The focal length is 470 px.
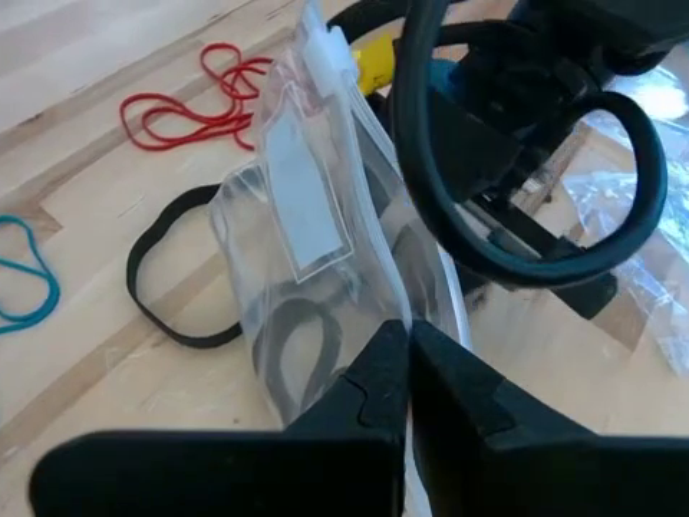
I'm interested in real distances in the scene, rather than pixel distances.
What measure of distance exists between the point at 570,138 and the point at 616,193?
0.058 meters

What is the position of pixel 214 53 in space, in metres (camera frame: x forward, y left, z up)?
(0.365, 0.102, 0.160)

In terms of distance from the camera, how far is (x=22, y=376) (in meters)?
0.225

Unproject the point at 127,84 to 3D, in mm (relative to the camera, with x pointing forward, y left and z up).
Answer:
(336, 157, 126)

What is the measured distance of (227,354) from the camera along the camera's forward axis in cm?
24.5

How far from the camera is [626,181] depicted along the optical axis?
1.152ft

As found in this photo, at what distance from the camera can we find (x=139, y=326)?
0.246 m

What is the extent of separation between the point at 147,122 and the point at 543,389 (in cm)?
30.4

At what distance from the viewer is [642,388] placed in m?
0.266

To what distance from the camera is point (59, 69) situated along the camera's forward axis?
0.335m

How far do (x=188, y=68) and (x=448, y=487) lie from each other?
1.189 feet

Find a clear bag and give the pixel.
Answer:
(312, 236)

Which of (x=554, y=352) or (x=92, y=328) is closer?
(x=92, y=328)

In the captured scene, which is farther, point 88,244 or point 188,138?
point 188,138

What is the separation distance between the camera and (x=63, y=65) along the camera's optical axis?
0.337 m

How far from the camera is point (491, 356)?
0.866ft

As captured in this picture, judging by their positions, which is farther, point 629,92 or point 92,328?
point 629,92

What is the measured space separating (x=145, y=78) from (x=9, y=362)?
0.709 ft
